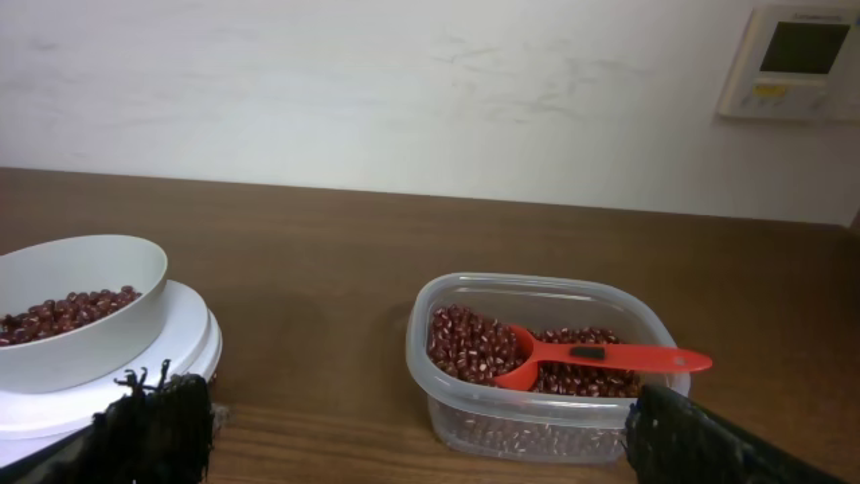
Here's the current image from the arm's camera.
I need to move sideways to line up with the scoop, and the move is 12.7cm to the right.
The sideways correction needed to align the end effector with the white bowl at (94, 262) is 24.4cm to the left.
